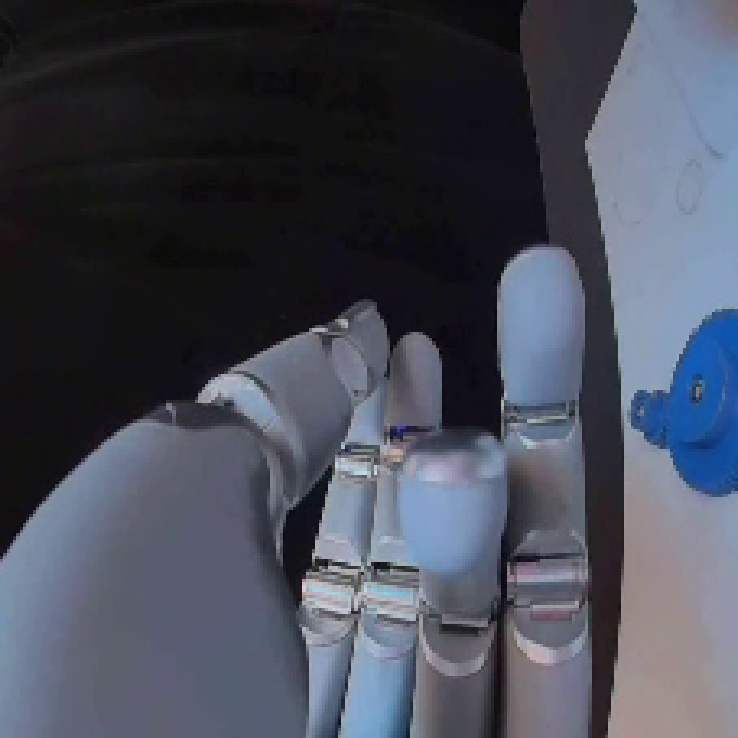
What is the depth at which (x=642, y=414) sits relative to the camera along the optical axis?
21.0cm

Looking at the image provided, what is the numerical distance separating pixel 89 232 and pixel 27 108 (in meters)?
0.544

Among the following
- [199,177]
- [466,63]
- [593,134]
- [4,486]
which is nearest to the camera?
[593,134]

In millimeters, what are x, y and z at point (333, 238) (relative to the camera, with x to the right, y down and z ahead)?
(-54, -174, 734)

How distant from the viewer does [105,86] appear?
2.959ft

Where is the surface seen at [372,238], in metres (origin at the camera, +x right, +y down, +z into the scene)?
(0.009, -0.173, 0.738)

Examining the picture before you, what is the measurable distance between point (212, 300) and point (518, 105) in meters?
0.731

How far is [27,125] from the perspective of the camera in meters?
0.865

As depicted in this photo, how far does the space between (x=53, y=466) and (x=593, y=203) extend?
2.386ft

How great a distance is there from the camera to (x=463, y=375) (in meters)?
0.657

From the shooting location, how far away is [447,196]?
0.790 m

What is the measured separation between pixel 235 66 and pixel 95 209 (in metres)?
0.413

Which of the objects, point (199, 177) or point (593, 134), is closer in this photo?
point (593, 134)

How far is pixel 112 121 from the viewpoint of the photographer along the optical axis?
2.779ft

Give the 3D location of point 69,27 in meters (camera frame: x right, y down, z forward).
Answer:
(-0.833, -0.918, 1.044)

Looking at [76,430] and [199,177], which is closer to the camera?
[76,430]

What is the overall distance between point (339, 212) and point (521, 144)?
408mm

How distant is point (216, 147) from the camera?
31.81 inches

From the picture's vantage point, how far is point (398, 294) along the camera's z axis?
700mm

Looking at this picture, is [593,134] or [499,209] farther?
[499,209]

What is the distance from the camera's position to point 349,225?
74.6cm

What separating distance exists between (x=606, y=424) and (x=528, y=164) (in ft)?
2.254

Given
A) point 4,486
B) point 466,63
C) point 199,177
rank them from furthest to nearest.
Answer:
point 466,63 → point 199,177 → point 4,486
